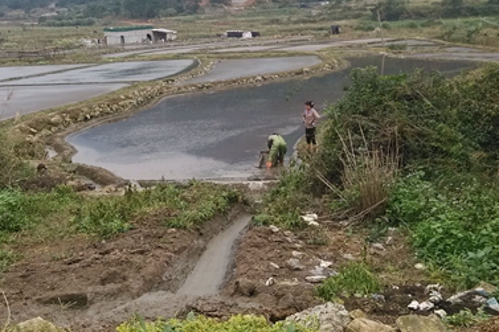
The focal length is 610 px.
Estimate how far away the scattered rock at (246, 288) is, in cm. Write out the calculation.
Endpoints: (234, 287), (256, 287)
Real size ≈ 22.9 cm
Apparent size = 256 - 234 = 22 px
Distance from the camera = focal length × real size / apparent size = 610 × 22.9 / 22 = 635.0 cm
